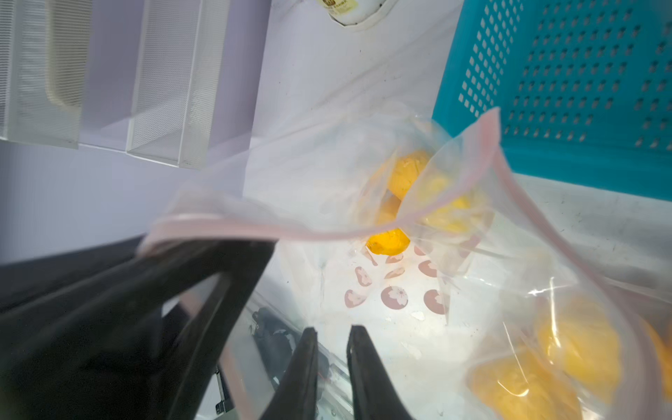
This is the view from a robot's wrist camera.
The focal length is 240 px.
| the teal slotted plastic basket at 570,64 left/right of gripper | right |
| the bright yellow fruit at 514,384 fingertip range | 0.24 metres |
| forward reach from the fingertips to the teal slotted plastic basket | 0.22 metres |
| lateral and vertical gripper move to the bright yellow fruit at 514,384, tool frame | 0.17 metres right, then 0.16 metres down |
